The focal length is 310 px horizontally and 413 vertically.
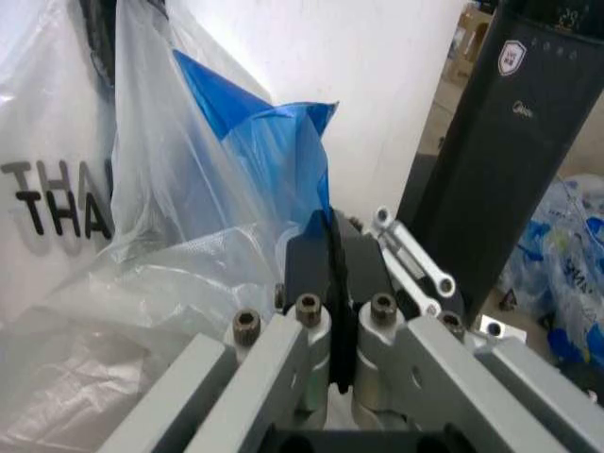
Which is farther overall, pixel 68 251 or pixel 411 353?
pixel 68 251

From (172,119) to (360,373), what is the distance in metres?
0.239

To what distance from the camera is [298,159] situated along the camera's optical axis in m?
0.151

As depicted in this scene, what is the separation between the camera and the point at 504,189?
0.628 metres

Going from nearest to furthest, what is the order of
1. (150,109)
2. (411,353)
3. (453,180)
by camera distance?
(411,353)
(150,109)
(453,180)

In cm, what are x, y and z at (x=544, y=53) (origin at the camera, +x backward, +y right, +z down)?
(-52.9, 42.4, -22.8)

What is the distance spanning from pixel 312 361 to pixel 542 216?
118.5cm

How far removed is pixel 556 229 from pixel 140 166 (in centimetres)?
114.8

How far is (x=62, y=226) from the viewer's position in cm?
25.8

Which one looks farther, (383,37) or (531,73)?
(531,73)

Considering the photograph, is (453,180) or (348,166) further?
(453,180)

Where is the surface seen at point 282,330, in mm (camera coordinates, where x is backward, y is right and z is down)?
(-78, -4, 20)

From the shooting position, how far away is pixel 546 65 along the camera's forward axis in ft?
1.746

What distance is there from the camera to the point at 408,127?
22.49 inches

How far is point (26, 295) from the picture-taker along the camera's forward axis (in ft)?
0.888

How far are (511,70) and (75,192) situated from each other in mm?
680

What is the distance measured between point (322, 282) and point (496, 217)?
69.1cm

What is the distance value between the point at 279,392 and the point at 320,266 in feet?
0.145

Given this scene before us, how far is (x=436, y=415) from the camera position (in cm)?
7.0

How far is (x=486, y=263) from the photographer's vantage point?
707 millimetres

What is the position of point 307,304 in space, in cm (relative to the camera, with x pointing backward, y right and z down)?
(-9.3, 0.2, 1.7)

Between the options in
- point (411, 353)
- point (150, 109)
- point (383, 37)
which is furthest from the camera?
point (383, 37)

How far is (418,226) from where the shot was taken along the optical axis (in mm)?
769
